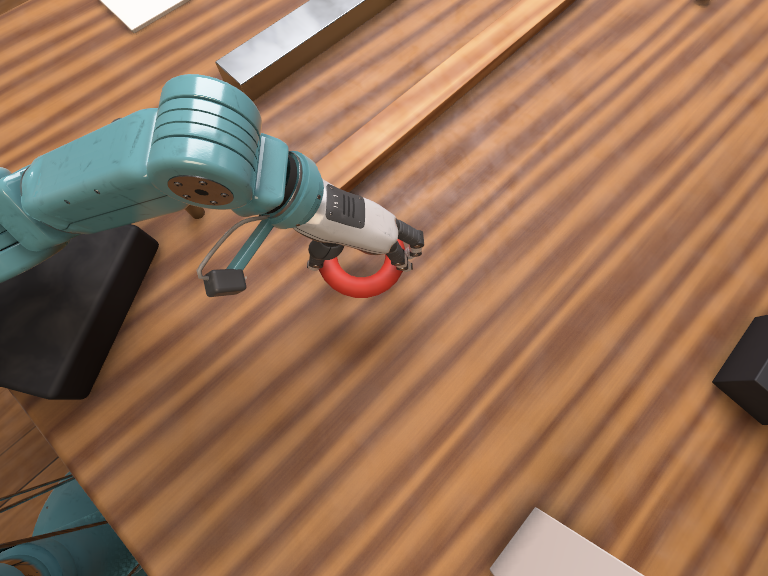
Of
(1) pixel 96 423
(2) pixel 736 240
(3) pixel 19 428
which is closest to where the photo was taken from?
(1) pixel 96 423

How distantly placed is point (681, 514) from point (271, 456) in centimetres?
51.1

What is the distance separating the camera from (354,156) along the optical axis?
1.789ft

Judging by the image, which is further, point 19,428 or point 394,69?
point 19,428

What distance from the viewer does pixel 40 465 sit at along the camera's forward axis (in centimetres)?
117.1

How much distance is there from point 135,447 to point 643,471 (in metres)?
0.63

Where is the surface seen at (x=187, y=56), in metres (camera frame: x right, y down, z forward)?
(-0.328, -0.387, 0.618)

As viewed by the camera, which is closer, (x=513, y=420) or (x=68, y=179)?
(x=68, y=179)

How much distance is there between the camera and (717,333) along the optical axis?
1.733ft

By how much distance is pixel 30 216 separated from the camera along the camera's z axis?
31.3 centimetres

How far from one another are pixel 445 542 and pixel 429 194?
1.518 ft

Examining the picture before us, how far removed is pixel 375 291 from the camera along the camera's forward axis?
1.448ft

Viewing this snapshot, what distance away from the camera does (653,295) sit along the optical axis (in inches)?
21.25

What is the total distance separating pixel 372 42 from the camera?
25.52 inches

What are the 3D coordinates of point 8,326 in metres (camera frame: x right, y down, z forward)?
(-0.428, 0.044, 0.422)

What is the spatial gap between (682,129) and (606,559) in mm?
672

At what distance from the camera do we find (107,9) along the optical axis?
63.8cm

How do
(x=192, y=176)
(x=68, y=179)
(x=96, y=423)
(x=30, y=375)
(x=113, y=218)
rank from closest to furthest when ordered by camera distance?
(x=192, y=176) → (x=68, y=179) → (x=113, y=218) → (x=30, y=375) → (x=96, y=423)

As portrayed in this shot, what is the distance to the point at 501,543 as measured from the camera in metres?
0.44

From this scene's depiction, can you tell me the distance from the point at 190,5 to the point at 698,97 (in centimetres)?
90.9

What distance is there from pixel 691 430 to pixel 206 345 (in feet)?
2.13

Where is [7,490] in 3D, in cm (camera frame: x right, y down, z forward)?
(-116.7, 62.8, 114.7)

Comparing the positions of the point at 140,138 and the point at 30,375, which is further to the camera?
the point at 30,375
